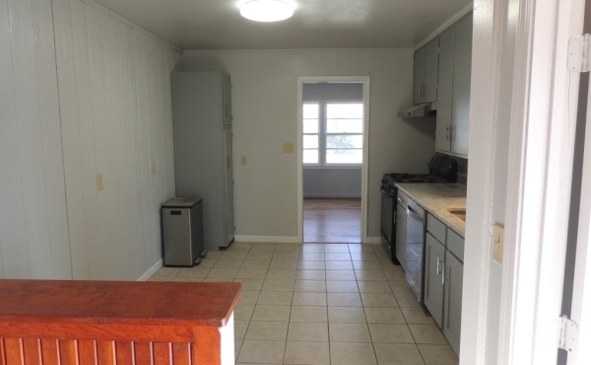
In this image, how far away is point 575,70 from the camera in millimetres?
948

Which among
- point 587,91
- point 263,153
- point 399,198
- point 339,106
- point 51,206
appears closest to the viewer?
point 587,91

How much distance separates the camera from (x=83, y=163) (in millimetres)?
2727

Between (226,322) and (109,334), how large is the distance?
30 cm

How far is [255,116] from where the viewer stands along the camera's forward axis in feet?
16.0

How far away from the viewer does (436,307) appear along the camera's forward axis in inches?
108

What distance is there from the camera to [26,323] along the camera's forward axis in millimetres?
1046

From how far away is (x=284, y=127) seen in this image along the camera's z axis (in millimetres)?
4898

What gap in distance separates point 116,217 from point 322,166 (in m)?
5.59

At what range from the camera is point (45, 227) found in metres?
2.34

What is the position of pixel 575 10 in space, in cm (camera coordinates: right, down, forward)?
(66, -40, 94)

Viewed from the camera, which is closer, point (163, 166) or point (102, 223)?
point (102, 223)

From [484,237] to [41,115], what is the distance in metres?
2.34

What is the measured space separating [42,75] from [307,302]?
2471mm

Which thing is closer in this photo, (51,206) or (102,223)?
(51,206)

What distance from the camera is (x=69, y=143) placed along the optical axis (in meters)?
2.57

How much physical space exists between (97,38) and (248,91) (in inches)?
82.0

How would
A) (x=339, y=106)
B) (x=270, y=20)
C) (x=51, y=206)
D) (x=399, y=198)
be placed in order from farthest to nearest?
(x=339, y=106)
(x=399, y=198)
(x=270, y=20)
(x=51, y=206)

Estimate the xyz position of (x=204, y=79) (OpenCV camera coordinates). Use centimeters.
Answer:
(-100, -113, 440)

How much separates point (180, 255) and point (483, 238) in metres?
3.50

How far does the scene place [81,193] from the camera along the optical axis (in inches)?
106

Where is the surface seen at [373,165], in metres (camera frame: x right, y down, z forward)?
(0.95, -0.21, 4.89)

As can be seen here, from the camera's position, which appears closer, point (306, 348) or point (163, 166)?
point (306, 348)
